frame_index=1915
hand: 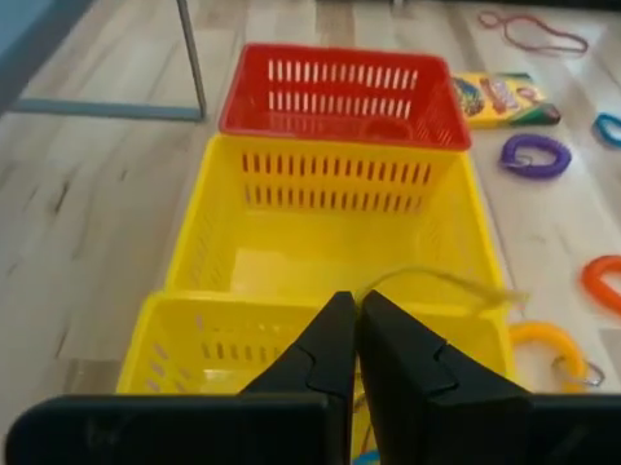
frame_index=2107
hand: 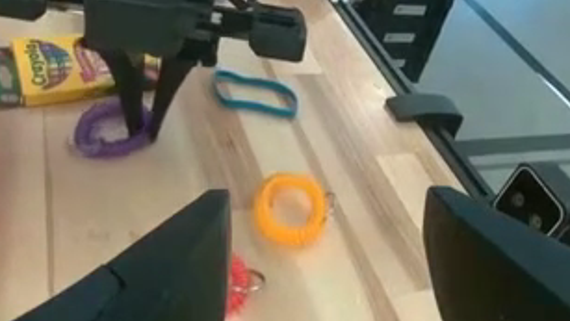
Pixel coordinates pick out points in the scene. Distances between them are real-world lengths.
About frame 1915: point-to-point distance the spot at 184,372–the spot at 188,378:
0.6 cm.
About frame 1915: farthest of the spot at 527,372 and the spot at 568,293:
The spot at 568,293.
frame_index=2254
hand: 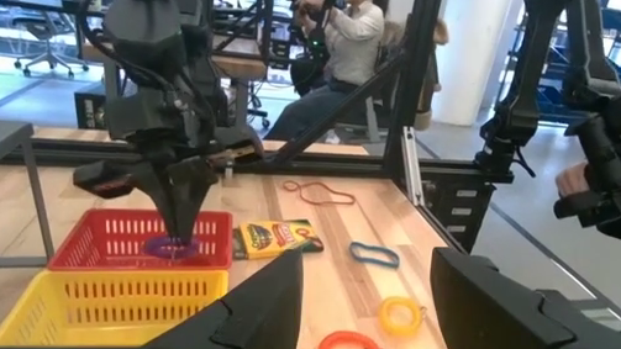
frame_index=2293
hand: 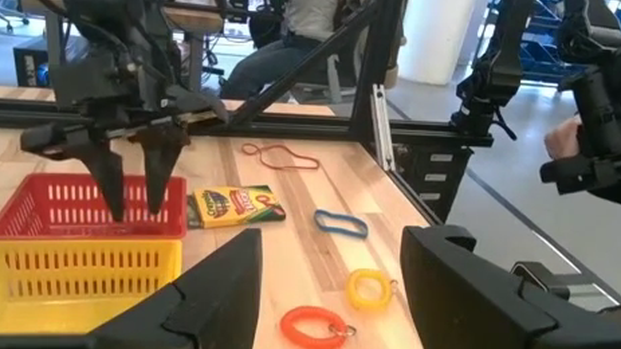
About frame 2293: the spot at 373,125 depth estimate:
73.5 cm.
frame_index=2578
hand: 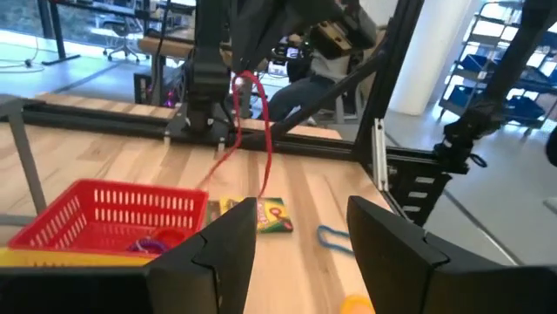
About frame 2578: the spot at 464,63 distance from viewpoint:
376.6 cm.
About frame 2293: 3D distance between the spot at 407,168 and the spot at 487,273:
76.5 cm.
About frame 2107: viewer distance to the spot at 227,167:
39.7 cm.
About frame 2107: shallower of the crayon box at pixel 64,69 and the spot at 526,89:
The crayon box at pixel 64,69.
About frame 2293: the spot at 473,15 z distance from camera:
406.4 cm.
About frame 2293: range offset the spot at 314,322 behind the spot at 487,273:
30.4 cm.
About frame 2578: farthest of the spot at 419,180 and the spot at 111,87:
The spot at 111,87.
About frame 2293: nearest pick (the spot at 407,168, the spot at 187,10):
The spot at 407,168.
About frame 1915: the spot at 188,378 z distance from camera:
20.1 cm.
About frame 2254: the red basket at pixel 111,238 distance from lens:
45.1 cm.
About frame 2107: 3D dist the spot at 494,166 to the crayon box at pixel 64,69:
163.0 cm.
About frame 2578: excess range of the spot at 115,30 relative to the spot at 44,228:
334.8 cm.
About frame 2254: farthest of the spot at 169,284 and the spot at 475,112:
The spot at 475,112.
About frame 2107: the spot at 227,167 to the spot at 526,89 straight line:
206.5 cm.
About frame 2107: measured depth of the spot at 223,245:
9.4 cm.
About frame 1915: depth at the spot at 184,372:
19.7 cm.
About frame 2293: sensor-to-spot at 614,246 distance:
229.5 cm.
